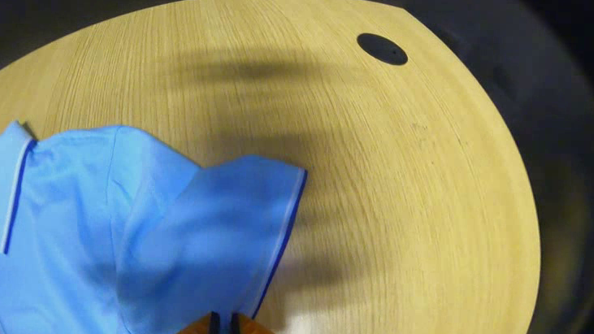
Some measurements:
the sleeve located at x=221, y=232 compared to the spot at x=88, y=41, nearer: sleeve located at x=221, y=232
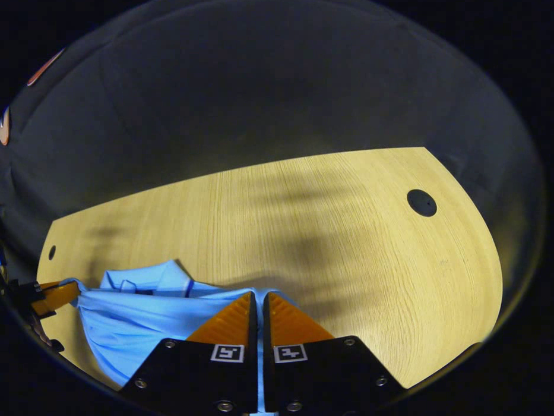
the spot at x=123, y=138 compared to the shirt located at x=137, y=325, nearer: shirt located at x=137, y=325
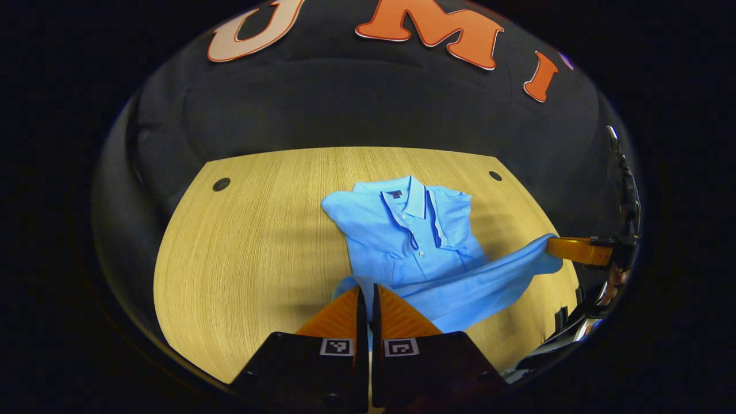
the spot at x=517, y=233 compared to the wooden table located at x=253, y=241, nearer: wooden table located at x=253, y=241
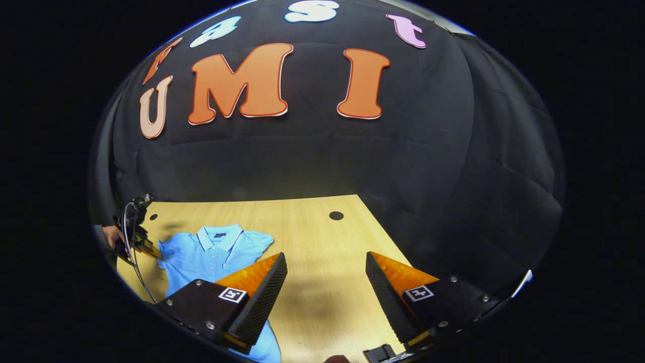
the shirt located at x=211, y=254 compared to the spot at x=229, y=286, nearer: spot at x=229, y=286
